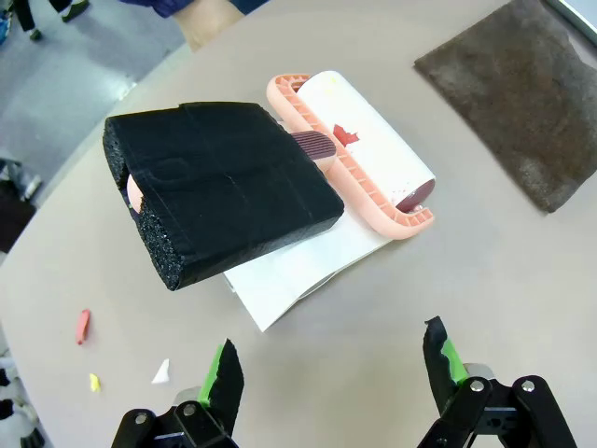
Input: I want to know how far pixel (x=427, y=91) is from pixel (x=95, y=258). Give it in centimeters. Roughly is fine.
Output: 33 cm
Input: Checking: how far is pixel (x=208, y=427) from my camera right now? Give it in centimeters. Roughly is fine.
Output: 8 cm
Input: At what distance from the camera does pixel (x=437, y=88) appear? Give it in centimeters. Roughly is fine.
Output: 25 cm
Input: the camera and pixel (x=430, y=195) more than 10 cm apart? Answer yes or no.
Output: yes
Input: So which is further, pixel (x=515, y=87) or pixel (x=95, y=258)?
Output: pixel (x=95, y=258)
Input: How far does pixel (x=515, y=87) sit from pixel (x=437, y=88)? Give it in centimeters. Roughly is fine.
Output: 7 cm
Input: Depth of pixel (x=427, y=91) from the viewer? Give it in centimeters. Roughly is fine.
Output: 25 cm
